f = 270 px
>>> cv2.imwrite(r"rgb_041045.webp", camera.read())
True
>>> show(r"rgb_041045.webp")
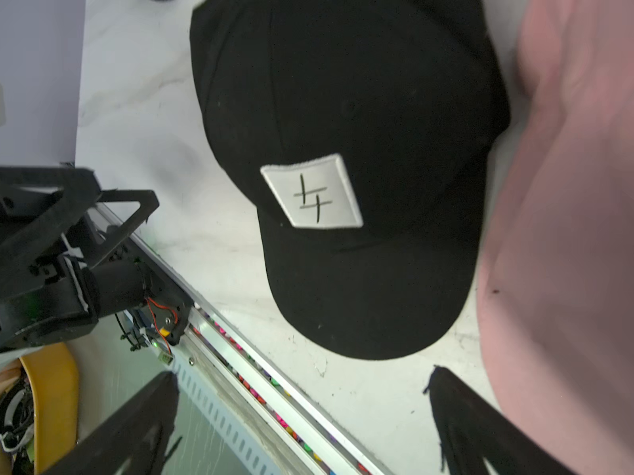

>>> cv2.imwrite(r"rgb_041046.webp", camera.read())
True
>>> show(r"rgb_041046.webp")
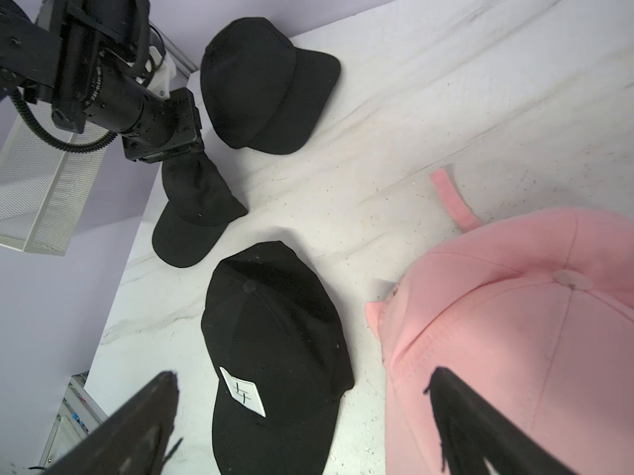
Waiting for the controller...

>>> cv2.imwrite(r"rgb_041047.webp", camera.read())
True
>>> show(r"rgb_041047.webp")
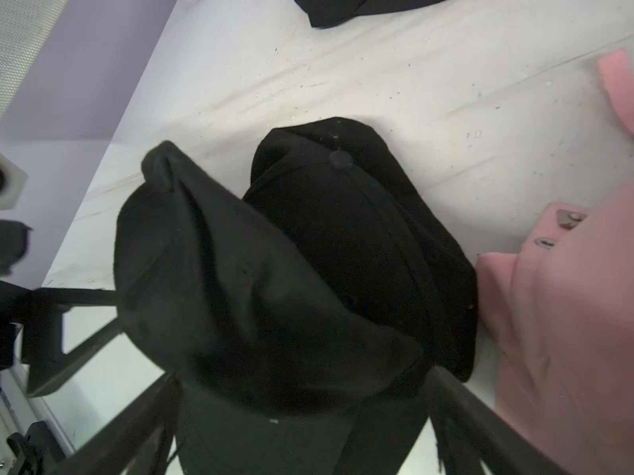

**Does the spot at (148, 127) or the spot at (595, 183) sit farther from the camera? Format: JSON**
{"result": "spot at (148, 127)"}

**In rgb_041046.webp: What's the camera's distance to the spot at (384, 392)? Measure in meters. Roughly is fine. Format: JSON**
{"result_m": 0.28}

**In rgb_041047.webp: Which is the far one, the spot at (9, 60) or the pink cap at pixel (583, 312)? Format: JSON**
{"result": "spot at (9, 60)"}

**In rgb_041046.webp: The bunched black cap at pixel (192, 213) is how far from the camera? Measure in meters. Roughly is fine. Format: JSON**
{"result_m": 0.41}

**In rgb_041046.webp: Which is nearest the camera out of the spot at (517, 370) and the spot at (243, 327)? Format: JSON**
{"result": "spot at (517, 370)"}

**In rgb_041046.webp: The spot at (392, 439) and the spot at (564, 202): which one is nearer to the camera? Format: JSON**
{"result": "spot at (392, 439)"}

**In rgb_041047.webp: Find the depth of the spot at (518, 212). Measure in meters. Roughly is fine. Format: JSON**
{"result_m": 0.19}

